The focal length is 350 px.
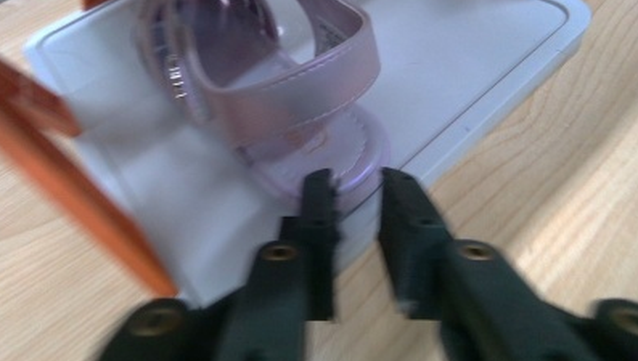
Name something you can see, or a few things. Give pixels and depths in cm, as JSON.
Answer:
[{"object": "pale pink sandal", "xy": [277, 89], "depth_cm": 10.3}]

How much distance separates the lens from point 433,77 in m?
0.167

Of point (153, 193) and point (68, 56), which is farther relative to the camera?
point (68, 56)

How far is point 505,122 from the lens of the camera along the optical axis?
0.158m

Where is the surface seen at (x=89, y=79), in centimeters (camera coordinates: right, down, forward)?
(-13.5, -6.0, 20.4)

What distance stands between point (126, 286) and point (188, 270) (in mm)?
33

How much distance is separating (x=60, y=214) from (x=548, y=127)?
231 millimetres

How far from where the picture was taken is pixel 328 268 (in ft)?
0.264

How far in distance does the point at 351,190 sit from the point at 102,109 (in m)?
0.150

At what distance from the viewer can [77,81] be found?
0.670 feet

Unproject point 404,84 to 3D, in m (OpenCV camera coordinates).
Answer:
(0.041, -0.047, 0.168)

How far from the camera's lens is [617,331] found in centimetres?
5.2

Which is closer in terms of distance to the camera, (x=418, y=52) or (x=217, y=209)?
(x=217, y=209)

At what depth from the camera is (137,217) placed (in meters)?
0.149

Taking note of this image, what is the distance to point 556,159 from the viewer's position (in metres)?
0.145

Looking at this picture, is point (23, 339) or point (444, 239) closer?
point (444, 239)

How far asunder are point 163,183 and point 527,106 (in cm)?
17.1

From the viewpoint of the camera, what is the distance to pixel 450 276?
0.221 ft
